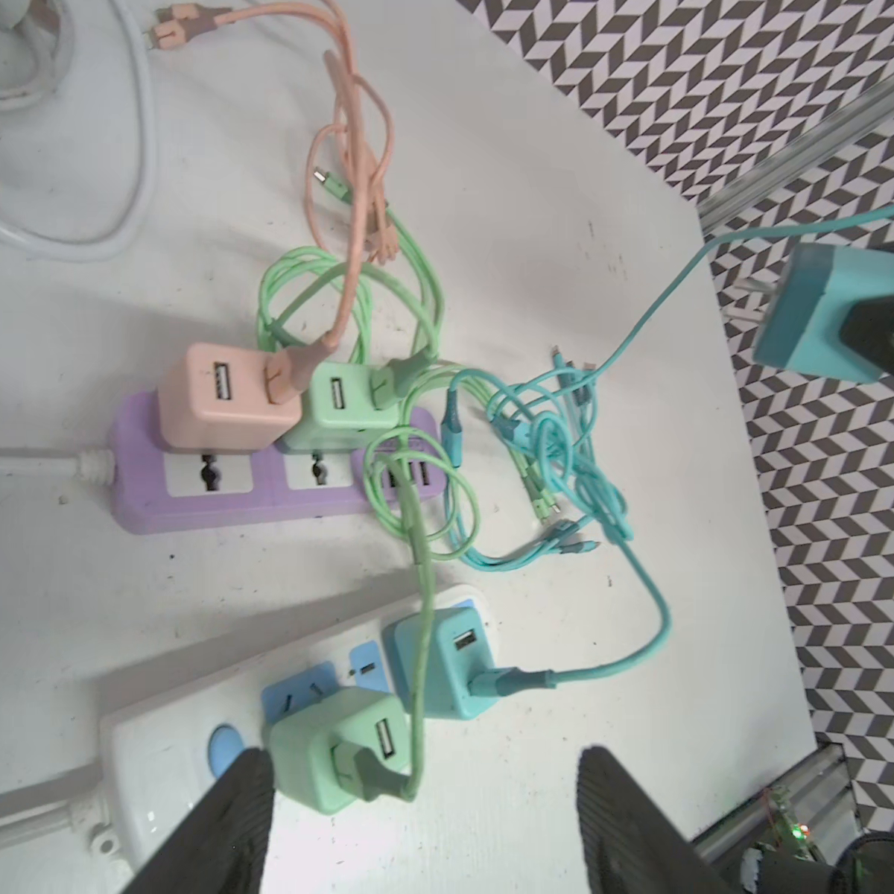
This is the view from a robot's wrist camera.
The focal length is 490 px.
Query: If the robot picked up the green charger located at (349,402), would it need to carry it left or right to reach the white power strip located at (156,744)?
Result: Left.
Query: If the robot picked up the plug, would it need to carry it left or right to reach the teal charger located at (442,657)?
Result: Left.
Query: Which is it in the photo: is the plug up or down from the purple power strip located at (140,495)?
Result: Up.
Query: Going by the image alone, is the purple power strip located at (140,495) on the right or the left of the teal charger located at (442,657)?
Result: Left.
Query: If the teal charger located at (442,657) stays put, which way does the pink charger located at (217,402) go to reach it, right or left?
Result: Right.
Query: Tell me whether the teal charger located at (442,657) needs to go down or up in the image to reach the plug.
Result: Up.
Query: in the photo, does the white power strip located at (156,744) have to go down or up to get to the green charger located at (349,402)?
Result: Up.
